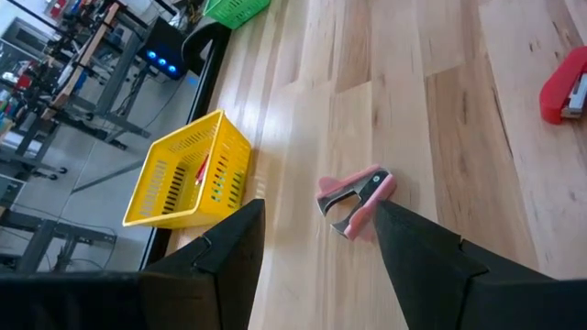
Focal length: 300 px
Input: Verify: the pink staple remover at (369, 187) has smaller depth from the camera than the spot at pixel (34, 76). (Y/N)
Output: Y
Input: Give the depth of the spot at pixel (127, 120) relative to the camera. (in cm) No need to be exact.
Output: The spot at pixel (127, 120) is at a depth of 350 cm.
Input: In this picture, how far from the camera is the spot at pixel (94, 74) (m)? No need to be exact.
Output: In camera coordinates, the spot at pixel (94, 74) has a depth of 3.05 m.
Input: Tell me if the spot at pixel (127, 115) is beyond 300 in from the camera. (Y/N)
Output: N
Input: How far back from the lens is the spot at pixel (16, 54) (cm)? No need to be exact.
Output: The spot at pixel (16, 54) appears at a camera distance of 309 cm.
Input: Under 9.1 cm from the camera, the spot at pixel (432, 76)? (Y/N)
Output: N
